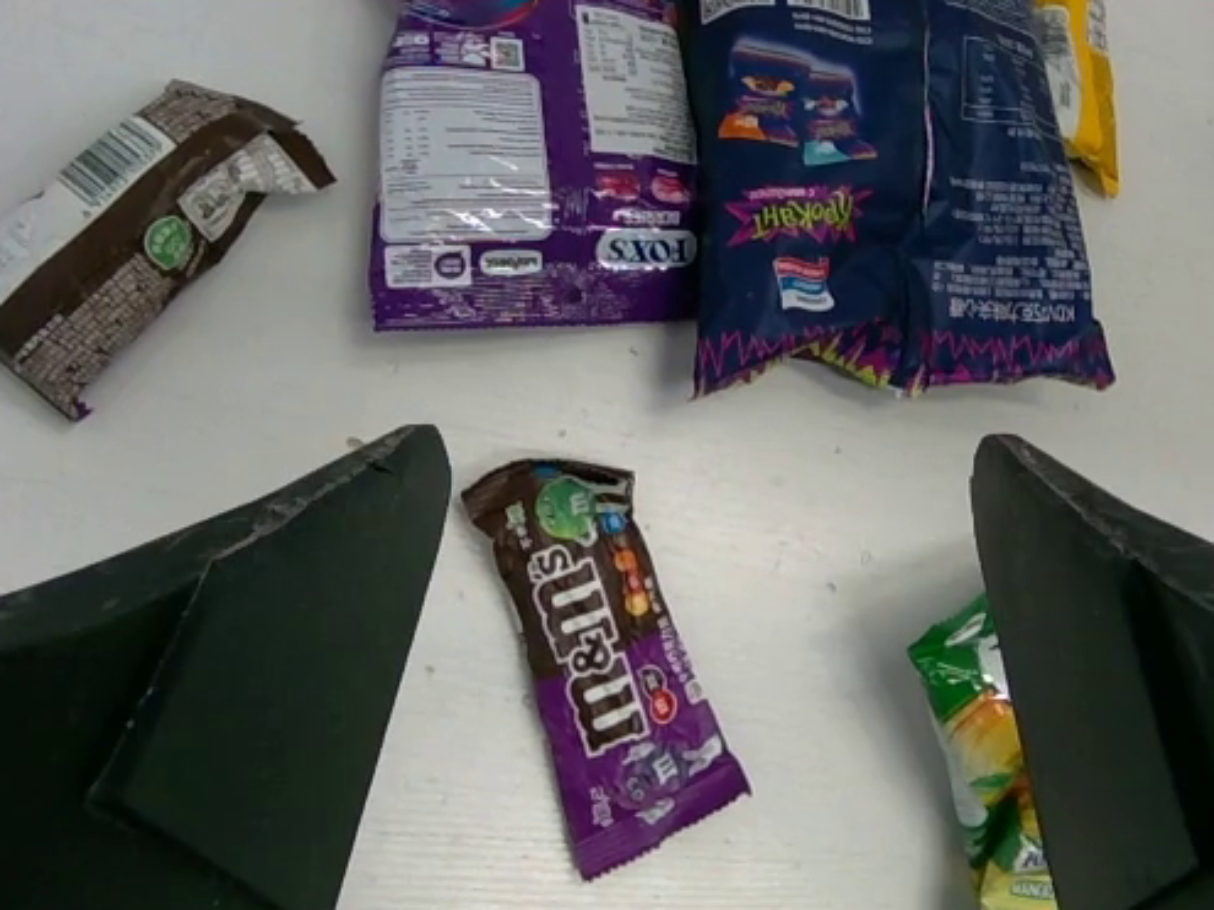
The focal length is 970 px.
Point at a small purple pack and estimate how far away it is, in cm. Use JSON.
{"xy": [599, 668], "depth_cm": 32.8}
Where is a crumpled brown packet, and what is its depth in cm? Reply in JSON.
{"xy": [121, 239], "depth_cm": 29.6}
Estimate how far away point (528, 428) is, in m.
0.355
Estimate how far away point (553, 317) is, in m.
0.355
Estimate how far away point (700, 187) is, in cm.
38.4
